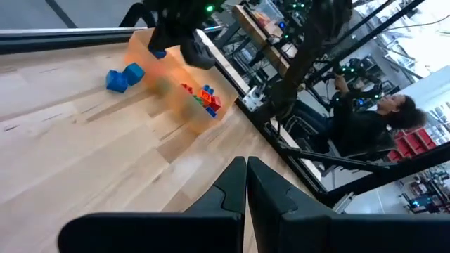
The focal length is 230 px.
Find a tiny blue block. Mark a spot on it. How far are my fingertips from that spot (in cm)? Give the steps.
Where the fingertips would meet: pixel (247, 168), depth: about 11.0 cm
Tiny blue block: pixel (133, 72), depth: about 43.6 cm
Ahead = object depth - fingertip depth = 43.6 - 11.0 = 32.6 cm
Right of the fingertips: about -18.8 cm
Down from the fingertips: about -12.6 cm
Total distance = sqrt(ahead^2 + right^2 + down^2) = sqrt(32.6^2 + (-18.8)^2 + (-12.6)^2) = 39.7 cm
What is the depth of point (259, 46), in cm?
165.6
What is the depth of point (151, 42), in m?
0.385
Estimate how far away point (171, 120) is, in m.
0.484
